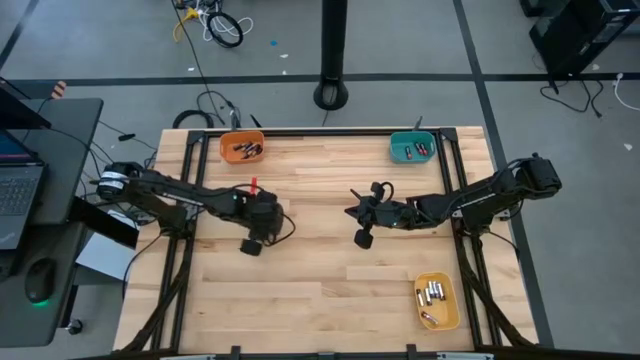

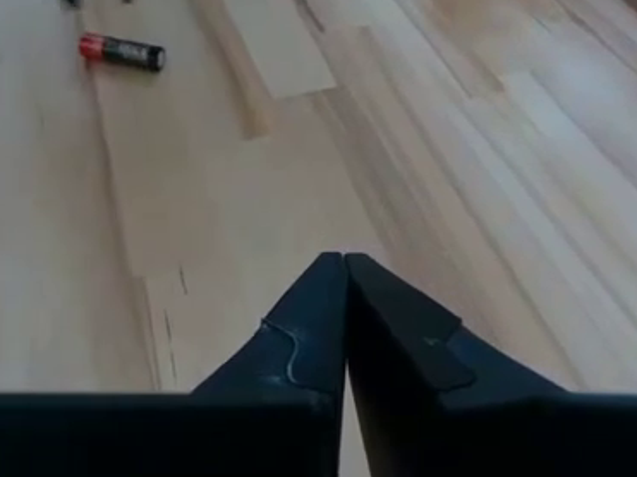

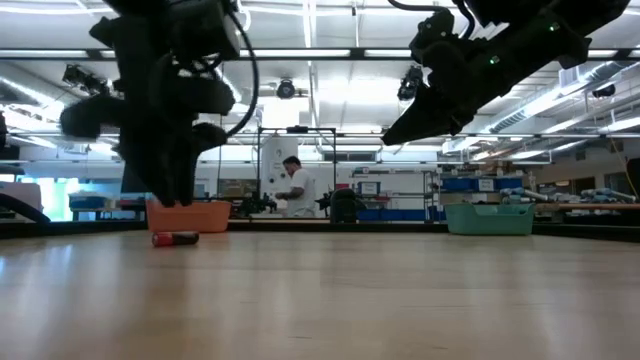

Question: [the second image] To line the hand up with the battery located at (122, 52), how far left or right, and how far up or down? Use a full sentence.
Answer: The horizontal and vertical correction to target the battery located at (122, 52) is 10.5 centimetres to the left and 1.3 centimetres up.

